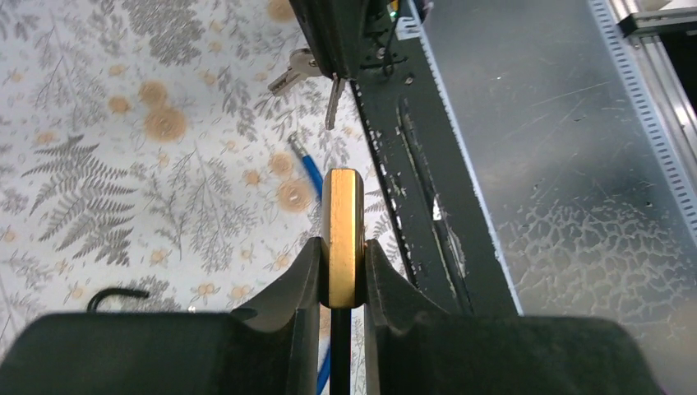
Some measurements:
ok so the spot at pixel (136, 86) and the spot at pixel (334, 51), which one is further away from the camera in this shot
spot at pixel (136, 86)

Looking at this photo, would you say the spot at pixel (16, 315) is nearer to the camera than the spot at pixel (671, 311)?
yep

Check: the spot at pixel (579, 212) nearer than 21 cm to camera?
nope

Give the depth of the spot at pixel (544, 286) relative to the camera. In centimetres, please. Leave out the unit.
46.8

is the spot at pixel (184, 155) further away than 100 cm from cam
nope

